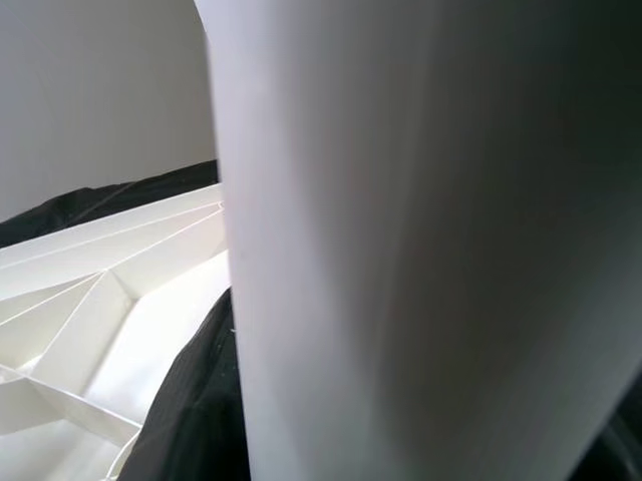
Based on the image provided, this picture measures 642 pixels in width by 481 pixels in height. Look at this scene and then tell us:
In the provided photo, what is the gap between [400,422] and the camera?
0.07 metres

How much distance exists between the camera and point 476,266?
0.10 meters

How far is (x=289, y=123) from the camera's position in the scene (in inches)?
3.87

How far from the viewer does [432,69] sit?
0.222 feet

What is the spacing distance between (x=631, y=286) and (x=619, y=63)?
40mm

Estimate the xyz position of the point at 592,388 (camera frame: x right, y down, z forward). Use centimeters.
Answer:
(4.0, 2.3, 6.0)

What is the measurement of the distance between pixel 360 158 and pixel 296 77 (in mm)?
53

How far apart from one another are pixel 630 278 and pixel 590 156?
0.03m

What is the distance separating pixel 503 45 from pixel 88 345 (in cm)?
32.1

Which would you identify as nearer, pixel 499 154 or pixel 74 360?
pixel 499 154

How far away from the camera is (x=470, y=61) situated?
66mm

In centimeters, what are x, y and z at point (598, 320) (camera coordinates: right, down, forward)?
(4.4, 1.3, 6.4)

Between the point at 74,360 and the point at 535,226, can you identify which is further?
the point at 74,360

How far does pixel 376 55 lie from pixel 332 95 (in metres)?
0.01

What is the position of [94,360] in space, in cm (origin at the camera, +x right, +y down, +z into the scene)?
(-16.0, 8.8, 28.7)

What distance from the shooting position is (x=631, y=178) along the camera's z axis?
0.10 m

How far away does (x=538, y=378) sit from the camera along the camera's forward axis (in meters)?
0.06

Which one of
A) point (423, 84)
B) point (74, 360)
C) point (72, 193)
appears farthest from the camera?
point (72, 193)

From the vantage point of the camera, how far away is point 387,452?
0.297 feet

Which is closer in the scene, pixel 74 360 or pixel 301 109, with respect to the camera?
pixel 301 109

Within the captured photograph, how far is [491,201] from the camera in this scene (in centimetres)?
8.8

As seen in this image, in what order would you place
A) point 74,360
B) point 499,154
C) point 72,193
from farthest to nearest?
point 72,193, point 74,360, point 499,154

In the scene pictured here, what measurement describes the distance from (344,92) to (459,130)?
0.089ft
